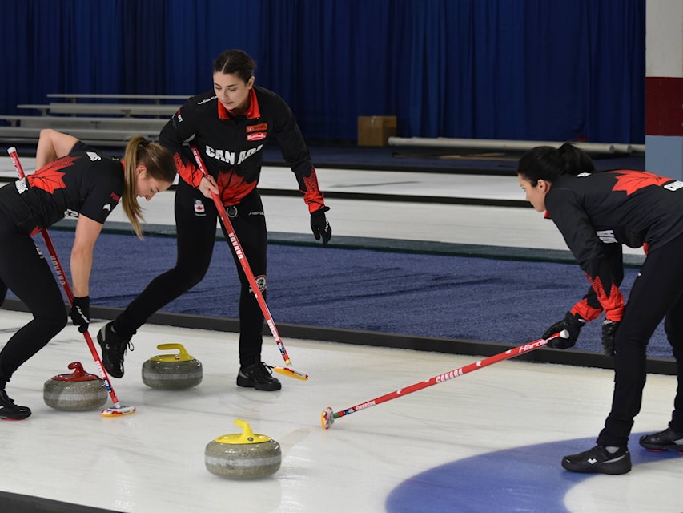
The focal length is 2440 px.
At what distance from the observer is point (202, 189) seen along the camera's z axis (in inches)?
331

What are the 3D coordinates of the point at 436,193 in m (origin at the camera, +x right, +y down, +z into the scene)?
(0.85, -0.56, 21.86)

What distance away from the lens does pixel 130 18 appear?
37.0m

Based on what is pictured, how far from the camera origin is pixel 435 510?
608 centimetres

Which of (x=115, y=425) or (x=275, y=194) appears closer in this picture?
(x=115, y=425)

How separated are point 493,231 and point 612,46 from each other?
13.1 m

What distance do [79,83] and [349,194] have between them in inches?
679

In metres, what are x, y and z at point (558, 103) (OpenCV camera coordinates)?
(2.75, -1.95, 30.94)

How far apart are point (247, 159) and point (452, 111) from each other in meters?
24.4

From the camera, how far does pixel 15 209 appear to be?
25.4 ft

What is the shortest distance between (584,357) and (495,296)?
9.24 ft

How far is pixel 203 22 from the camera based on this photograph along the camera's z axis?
118ft

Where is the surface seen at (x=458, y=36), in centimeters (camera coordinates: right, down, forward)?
(155, -291, 3226)

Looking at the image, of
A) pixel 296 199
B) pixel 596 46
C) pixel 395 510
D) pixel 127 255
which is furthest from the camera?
pixel 596 46

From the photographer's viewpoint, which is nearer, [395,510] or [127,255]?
[395,510]

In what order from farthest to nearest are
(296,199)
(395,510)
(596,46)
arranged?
(596,46)
(296,199)
(395,510)

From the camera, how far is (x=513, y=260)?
14553 millimetres

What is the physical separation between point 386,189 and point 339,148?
10744mm

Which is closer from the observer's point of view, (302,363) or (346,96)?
(302,363)

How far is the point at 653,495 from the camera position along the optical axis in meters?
6.31

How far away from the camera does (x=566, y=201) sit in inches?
260

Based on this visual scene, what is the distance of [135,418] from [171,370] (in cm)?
69

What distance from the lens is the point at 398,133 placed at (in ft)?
112
